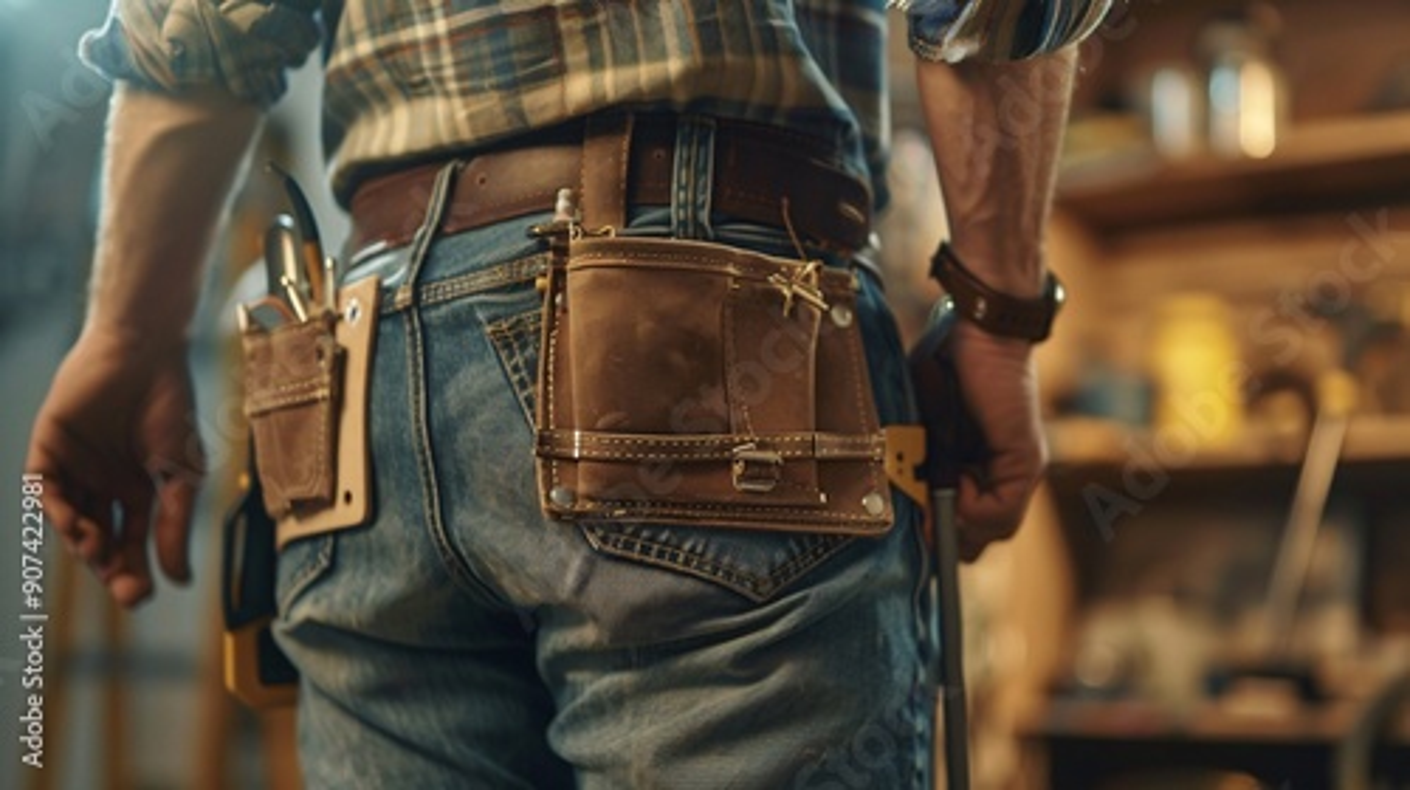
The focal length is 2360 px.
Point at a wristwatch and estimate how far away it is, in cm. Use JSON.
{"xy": [996, 303], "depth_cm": 158.1}
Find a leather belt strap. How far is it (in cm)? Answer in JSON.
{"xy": [650, 181], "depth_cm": 146.7}
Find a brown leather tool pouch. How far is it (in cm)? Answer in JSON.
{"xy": [706, 390], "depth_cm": 144.0}
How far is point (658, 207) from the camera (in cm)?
146.6
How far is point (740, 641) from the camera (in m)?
1.415
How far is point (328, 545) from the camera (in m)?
1.567
